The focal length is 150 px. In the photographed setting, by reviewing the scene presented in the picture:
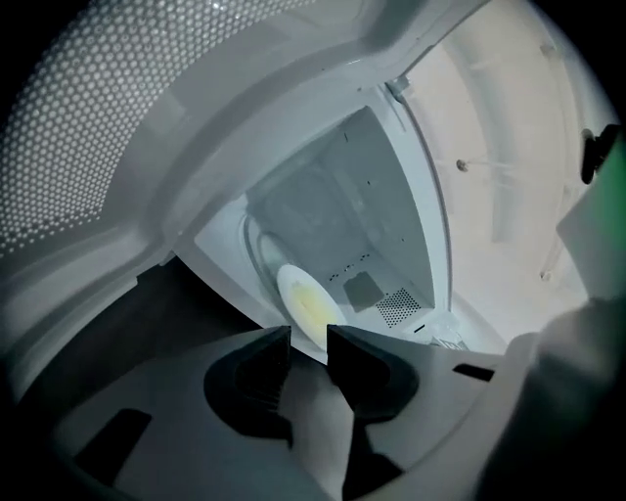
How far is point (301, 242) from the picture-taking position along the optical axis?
368 millimetres

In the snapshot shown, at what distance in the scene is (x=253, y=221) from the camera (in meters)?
0.23

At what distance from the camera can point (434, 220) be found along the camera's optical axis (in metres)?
0.12

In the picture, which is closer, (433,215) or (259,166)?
(259,166)

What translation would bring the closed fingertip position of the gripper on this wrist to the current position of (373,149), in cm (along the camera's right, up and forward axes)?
(4.9, 15.1, 0.6)

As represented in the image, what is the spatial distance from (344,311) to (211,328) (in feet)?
0.84

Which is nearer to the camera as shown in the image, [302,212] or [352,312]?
[352,312]

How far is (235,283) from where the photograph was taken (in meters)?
0.14

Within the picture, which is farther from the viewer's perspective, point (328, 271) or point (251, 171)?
point (328, 271)

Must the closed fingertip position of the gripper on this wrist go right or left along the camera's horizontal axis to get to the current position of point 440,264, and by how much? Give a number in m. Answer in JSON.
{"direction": "right", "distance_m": 0.149}

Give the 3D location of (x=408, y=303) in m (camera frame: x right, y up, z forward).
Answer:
(0.172, -0.090, 0.232)

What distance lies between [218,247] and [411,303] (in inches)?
11.83

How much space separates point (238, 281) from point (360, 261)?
32.8 cm

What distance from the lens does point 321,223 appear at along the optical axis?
365mm

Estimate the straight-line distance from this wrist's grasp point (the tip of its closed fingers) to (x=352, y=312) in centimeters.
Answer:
21.3

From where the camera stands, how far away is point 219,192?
0.09 m

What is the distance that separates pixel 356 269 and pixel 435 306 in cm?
21.4

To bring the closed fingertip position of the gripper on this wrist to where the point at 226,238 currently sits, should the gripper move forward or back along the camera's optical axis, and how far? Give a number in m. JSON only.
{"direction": "forward", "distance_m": 0.039}

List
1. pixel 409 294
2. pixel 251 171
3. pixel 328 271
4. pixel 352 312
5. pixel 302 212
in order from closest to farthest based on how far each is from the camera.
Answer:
pixel 251 171, pixel 409 294, pixel 352 312, pixel 302 212, pixel 328 271

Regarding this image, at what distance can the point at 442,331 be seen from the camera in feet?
0.63

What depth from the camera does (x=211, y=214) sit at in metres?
0.11

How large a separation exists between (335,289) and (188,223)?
345mm

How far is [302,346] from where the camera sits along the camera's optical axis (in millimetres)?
194

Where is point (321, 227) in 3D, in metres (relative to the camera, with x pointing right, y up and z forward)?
(0.023, 0.065, 0.368)

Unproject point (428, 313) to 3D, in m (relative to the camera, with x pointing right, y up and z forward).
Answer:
(0.191, -0.099, 0.197)

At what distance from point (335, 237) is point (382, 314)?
0.22m

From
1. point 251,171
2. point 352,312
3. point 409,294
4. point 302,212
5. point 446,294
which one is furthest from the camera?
point 302,212
